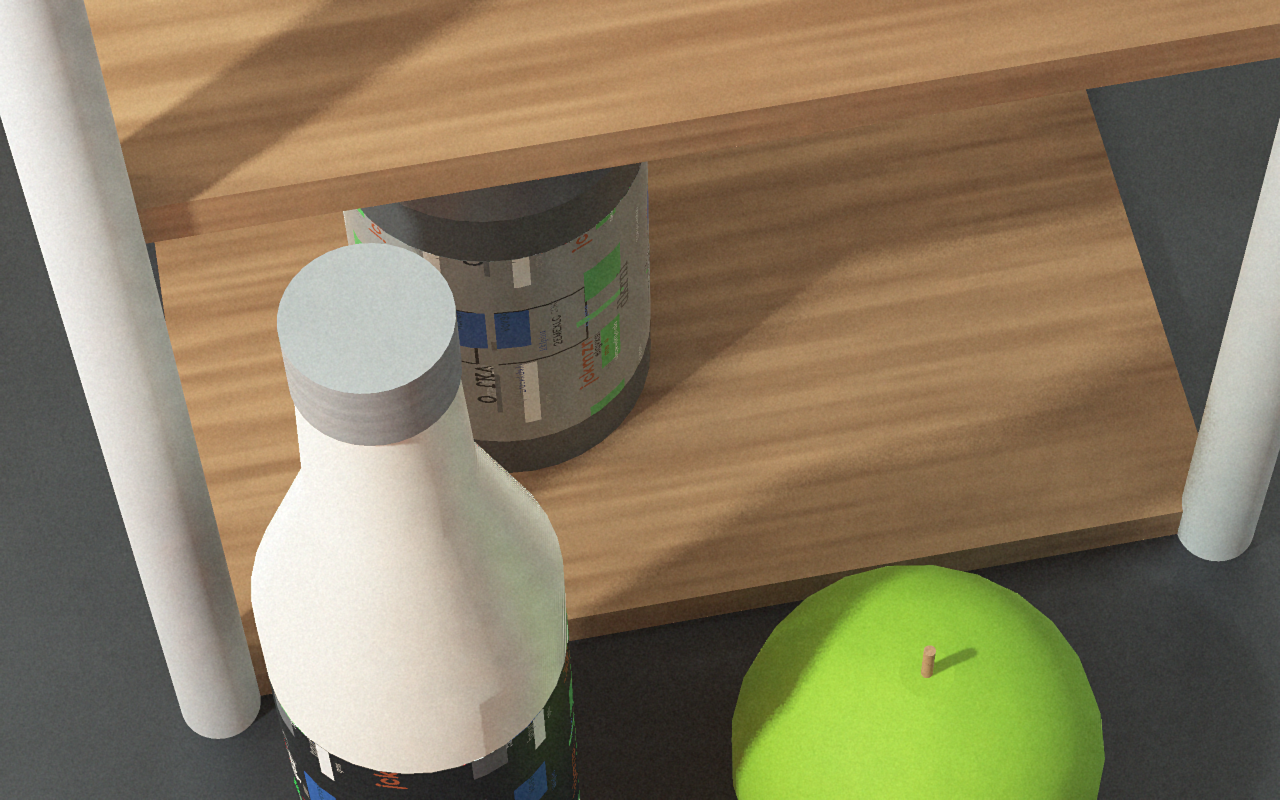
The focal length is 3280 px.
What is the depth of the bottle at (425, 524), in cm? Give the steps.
Actual span: about 5.4 cm
Edge pixels: (263, 536), (547, 516)
Apparent span = sqrt((547 - 263)^2 + (536 - 516)^2) = 285 px
Distance = focal length * actual span / apparent span = 3280 * 5.4 / 285 = 62.1 cm
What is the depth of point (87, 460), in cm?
80.3
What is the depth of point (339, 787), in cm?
64.8
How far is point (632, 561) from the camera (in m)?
0.77
